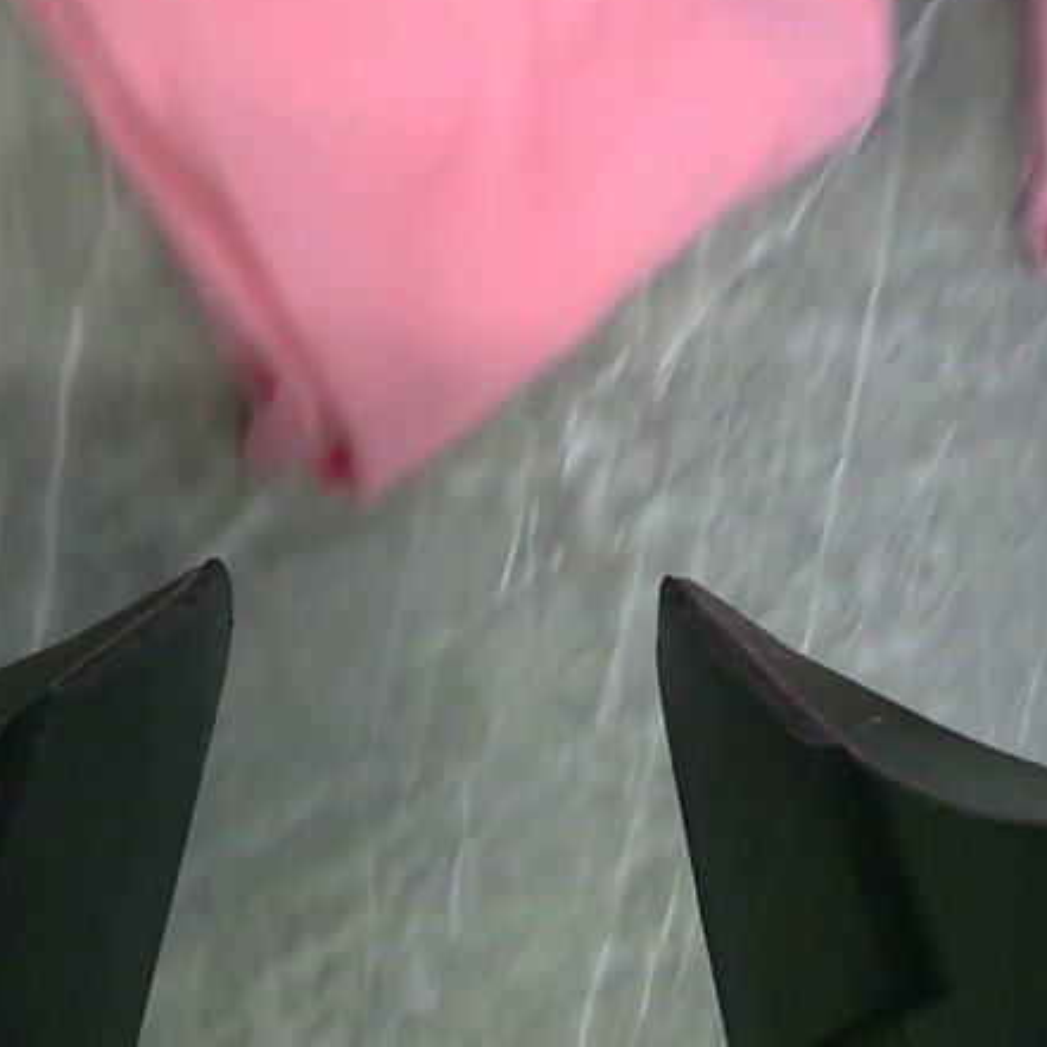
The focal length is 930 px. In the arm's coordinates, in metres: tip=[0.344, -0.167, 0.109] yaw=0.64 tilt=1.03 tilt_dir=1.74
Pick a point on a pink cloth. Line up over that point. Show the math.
Pink cloth: pixel (416, 134)
Spot straight below the gripper: (223, 551)
Error right in the image ≈ 0.035 m
Error up in the image ≈ 0.100 m
Image right, in the arm's axes = (cos(yaw), sin(yaw)) = (cos(0.64), sin(0.64)) = (0.802, 0.597)
Image up, in the arm's axes = (-sin(yaw), cos(yaw)) = (-0.597, 0.802)
Move = error right × image right + error up × image up = 0.035 × (0.802, 0.597) + 0.100 × (-0.597, 0.802) = (-0.032, 0.101) m
New position = tip + move = (0.344, -0.167) + (-0.032, 0.101) = (0.312, -0.066) m
Distance to move = √((-0.032)² + 0.101²) = 0.106 m
Lined up to begin with (within 0.02 m)? 0.106 ≥ 0.02, so no
